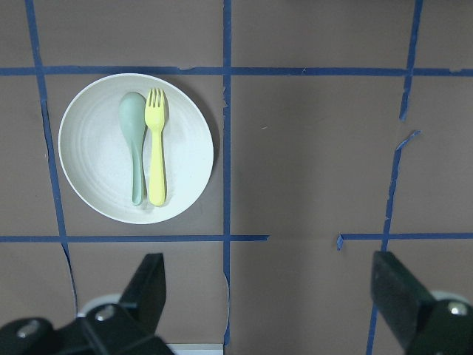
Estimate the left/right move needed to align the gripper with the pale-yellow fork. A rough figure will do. Maybe 13 cm left.
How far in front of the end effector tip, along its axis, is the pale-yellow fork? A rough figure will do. The pale-yellow fork: 31 cm.
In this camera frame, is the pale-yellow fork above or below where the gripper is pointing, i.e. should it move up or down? Shift up, then it points at the pale-yellow fork.
